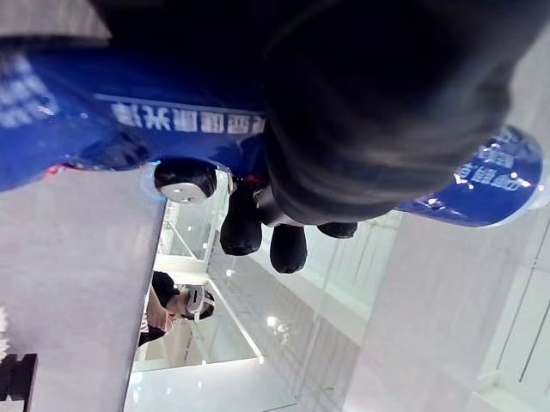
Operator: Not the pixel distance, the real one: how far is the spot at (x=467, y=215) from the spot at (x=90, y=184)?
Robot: 0.388 m
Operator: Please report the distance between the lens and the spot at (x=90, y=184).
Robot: 0.326 m
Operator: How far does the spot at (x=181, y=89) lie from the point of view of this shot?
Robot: 0.080 m
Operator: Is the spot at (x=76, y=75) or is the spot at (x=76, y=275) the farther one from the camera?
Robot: the spot at (x=76, y=275)
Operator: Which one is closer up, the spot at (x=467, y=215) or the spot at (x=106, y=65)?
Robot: the spot at (x=106, y=65)
